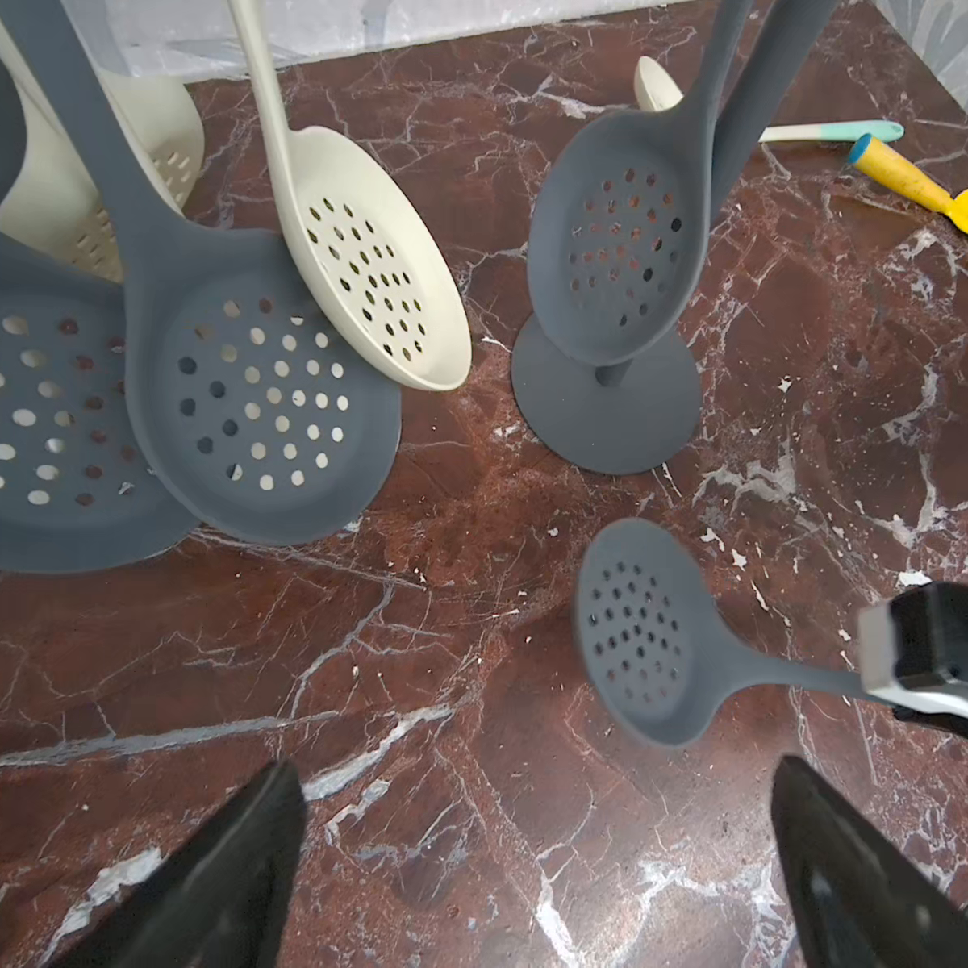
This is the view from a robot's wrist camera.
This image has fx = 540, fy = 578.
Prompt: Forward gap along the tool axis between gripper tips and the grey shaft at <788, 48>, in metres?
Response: I'd say 0.174m.

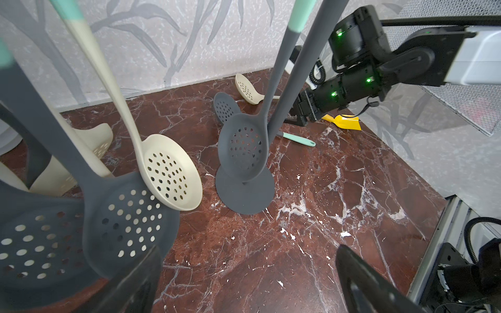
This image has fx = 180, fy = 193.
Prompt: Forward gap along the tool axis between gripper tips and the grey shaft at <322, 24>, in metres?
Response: I'd say 0.133m.

